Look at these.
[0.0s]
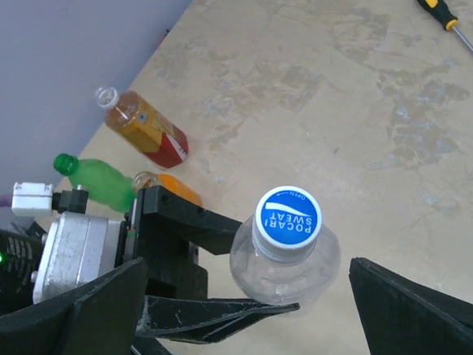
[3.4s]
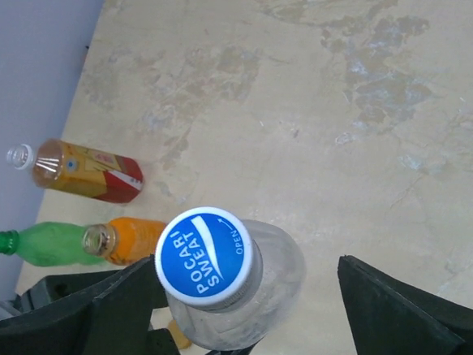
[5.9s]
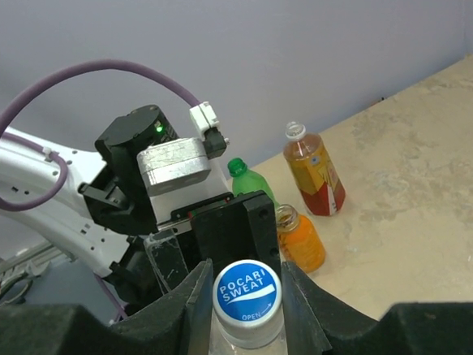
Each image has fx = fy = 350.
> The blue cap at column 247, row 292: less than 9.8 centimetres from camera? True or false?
False
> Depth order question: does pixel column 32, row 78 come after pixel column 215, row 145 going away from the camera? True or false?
True
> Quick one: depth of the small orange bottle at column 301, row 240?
About 50.6 centimetres
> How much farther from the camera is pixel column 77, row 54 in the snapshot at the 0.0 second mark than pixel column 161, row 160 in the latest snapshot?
46.2 centimetres
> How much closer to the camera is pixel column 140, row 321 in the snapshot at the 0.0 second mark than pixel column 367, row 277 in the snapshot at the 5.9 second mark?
29.6 centimetres
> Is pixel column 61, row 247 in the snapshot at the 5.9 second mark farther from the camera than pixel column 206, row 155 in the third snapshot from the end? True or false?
False
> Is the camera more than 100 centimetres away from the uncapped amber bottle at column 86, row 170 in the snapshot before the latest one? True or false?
False
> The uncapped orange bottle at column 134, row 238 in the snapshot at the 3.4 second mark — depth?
About 44.7 centimetres
